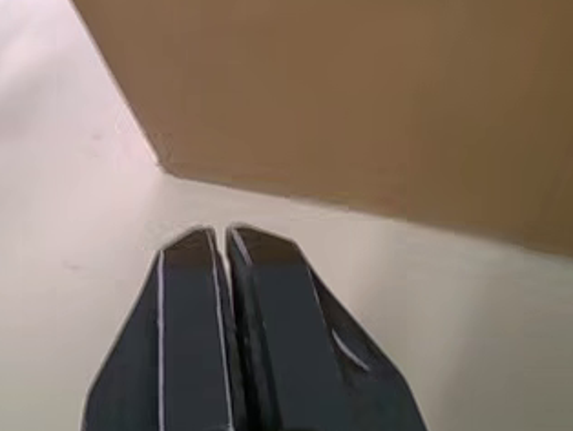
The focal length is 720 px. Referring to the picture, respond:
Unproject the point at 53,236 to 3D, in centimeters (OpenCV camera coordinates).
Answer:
(-9.4, 0.9, 28.2)

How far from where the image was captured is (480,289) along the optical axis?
0.651ft

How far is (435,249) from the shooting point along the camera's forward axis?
21.0 centimetres

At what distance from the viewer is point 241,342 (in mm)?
73

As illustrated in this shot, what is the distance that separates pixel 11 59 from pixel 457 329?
1.000 feet

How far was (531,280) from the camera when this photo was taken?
19.5 centimetres

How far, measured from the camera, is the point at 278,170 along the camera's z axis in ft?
0.775

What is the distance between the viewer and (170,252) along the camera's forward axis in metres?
0.085

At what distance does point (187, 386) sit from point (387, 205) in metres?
0.160

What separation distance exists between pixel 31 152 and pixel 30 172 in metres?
0.014

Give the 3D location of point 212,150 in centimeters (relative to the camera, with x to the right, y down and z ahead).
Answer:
(-2.6, -2.2, 24.8)

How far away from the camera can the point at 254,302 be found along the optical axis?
2.97 inches

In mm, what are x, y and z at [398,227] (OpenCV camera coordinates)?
(32, 3, 220)

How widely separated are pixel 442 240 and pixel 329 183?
0.038 metres

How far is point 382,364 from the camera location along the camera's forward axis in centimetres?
7.3

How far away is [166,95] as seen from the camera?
0.237 metres
